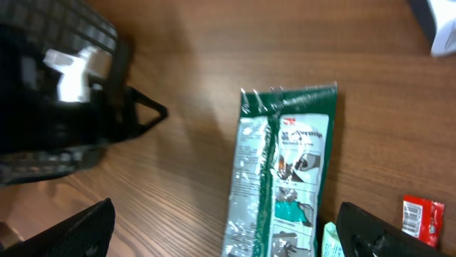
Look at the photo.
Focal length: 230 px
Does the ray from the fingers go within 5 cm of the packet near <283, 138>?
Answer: no
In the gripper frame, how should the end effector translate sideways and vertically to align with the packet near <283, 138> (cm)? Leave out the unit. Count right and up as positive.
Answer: [7.6, -6.9]
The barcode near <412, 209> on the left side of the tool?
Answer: no
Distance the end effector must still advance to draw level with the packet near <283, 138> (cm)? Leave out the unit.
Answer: 20.3
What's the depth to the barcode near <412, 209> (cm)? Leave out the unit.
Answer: 24.1
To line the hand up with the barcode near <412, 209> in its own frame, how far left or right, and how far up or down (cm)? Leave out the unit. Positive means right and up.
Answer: [19.6, -10.7]
